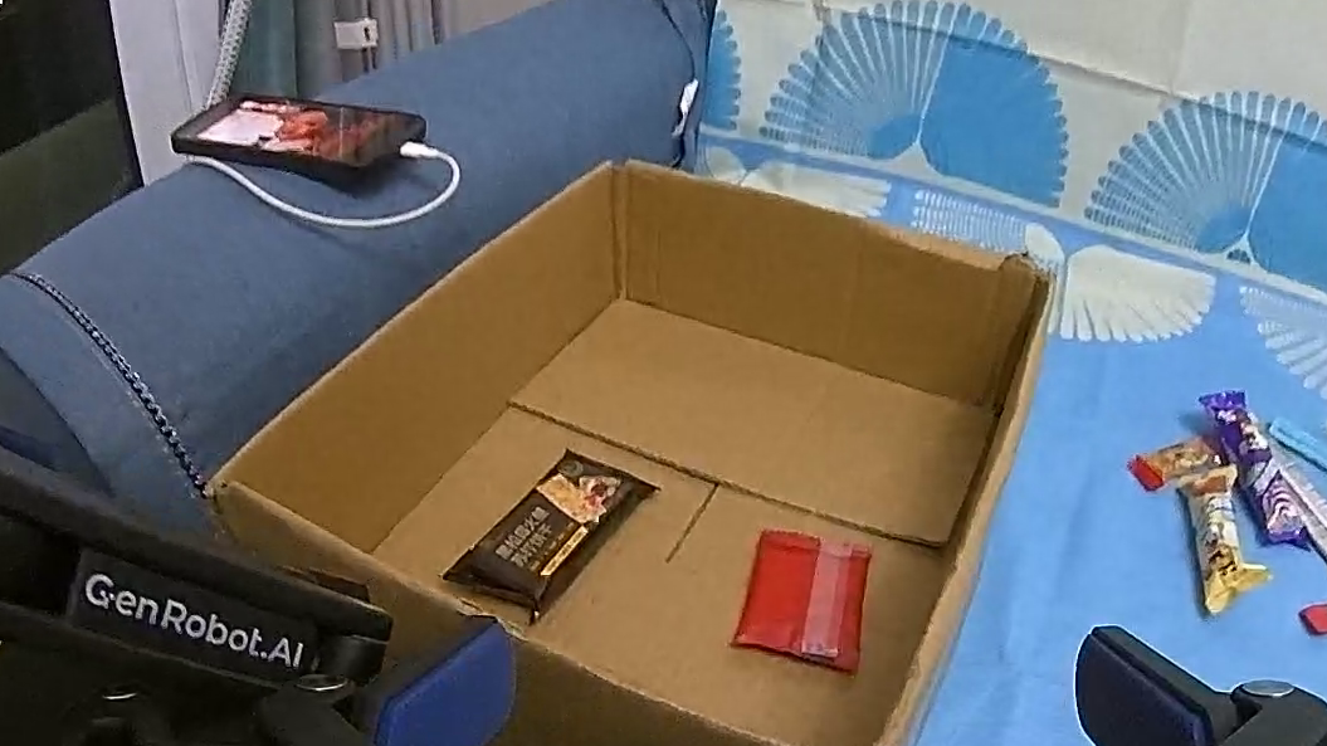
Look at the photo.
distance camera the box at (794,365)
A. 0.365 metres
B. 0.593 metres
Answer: B
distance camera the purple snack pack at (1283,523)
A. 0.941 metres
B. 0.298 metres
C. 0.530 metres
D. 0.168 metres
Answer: C
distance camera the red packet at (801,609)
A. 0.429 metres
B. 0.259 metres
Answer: A
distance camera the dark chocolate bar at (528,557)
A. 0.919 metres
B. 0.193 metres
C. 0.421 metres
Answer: C
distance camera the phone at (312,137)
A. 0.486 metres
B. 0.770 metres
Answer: A
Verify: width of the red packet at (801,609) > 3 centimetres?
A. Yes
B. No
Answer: A
